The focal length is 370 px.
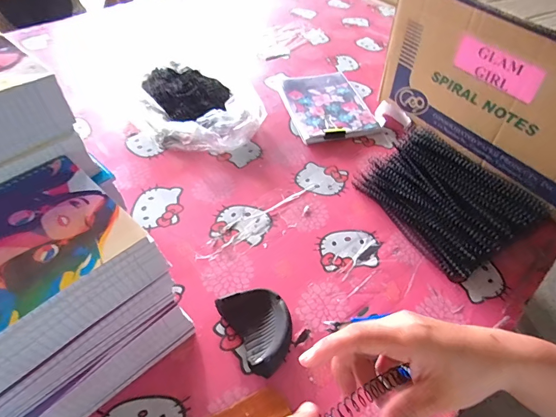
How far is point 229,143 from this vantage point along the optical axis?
649 mm

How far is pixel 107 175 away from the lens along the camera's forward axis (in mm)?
451

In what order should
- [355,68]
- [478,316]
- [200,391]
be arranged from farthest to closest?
[355,68], [478,316], [200,391]

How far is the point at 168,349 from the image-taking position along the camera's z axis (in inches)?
16.75

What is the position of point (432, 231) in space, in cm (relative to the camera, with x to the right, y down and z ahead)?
(21.8, 3.2, 50.4)

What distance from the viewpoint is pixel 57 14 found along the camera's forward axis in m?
1.494

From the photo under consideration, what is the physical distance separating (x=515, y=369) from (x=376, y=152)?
0.459 meters

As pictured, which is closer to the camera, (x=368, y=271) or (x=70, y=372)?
(x=70, y=372)

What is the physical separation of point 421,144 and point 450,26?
0.190m

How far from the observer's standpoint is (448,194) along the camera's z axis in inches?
20.19

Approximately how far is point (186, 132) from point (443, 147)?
0.420 meters

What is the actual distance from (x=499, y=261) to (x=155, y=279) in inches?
17.55

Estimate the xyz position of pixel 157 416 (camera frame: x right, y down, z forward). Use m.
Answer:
(-0.120, 0.209, 0.382)

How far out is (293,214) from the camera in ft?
1.836

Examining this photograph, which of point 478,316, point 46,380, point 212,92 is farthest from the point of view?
point 212,92

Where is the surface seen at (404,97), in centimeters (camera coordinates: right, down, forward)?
(24.4, -21.3, 69.1)

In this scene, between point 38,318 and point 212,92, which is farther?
point 212,92

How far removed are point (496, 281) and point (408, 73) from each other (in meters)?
0.397

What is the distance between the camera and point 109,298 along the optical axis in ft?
1.067

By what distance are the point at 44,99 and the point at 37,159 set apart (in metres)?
0.059

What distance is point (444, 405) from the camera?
23.1 cm

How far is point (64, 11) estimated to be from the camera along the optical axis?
1.500m

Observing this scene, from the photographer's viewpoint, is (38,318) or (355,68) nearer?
(38,318)
